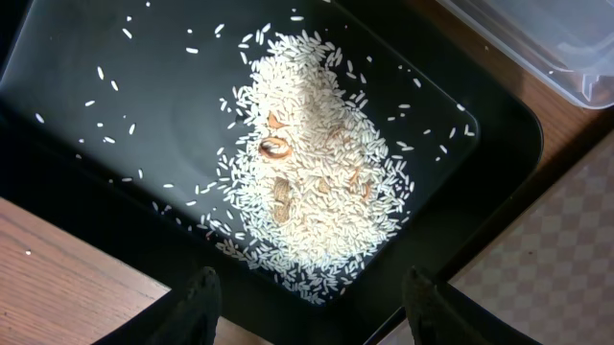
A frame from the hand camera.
Q: Is the black tray at pixel (54, 187) sitting left or right of the fingertips?
(A) right
(B) left
A: B
Q: Would the hand remain short of the black tray at pixel (54, 187) following a 13 centimetres forward move along its axis?
(A) Yes
(B) No
A: B
